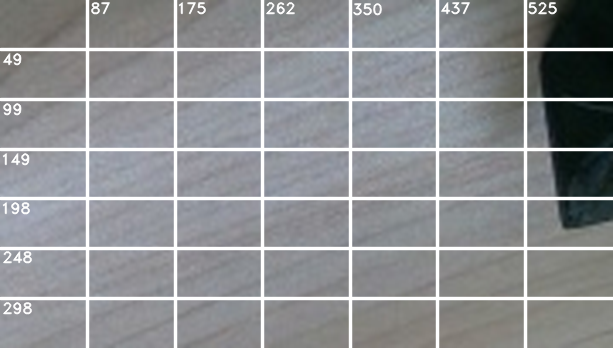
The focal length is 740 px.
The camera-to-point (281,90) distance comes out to 9.8 centimetres.
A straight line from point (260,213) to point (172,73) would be 2.3 centimetres long.
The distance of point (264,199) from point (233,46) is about 2.2 centimetres.
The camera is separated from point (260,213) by 10.4 centimetres.
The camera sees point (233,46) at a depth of 9.5 centimetres.
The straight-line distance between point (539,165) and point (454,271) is 1.9 centimetres.
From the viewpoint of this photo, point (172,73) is 9.6 centimetres away.
